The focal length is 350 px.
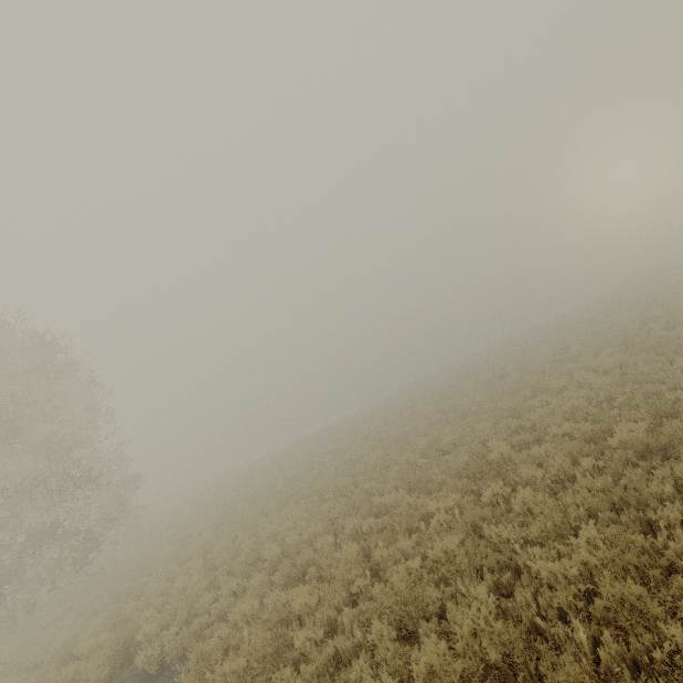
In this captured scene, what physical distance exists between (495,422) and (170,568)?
1352 cm

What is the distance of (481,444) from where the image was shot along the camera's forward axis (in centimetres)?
1190

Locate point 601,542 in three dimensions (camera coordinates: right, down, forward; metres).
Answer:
(3.51, 2.71, 4.73)

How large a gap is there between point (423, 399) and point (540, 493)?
22651 millimetres

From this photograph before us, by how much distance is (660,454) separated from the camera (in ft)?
21.2

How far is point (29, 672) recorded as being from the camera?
10.8 m

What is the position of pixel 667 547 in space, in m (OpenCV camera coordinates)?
(4.37, 2.77, 4.71)

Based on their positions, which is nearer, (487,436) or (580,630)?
(580,630)

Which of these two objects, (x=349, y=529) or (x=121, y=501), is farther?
(x=121, y=501)

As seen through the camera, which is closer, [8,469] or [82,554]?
[82,554]

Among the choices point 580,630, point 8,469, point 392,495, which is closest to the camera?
point 580,630

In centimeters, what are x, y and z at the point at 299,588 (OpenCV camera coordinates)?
(-85, 511, 734)

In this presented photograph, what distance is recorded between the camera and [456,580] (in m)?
5.89

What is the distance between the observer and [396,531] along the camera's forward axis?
26.0 ft

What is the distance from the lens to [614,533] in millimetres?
4869

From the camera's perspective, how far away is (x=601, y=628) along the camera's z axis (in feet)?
13.8

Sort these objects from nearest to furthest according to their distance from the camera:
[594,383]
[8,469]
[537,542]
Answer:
1. [537,542]
2. [594,383]
3. [8,469]

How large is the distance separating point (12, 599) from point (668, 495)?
79.2ft

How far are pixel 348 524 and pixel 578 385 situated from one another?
9954 millimetres

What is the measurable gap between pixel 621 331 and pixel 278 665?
22.0 m

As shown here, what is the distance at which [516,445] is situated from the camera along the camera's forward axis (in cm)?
1000

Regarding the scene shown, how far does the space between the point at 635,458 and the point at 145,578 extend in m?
17.4

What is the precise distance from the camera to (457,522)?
7131 mm
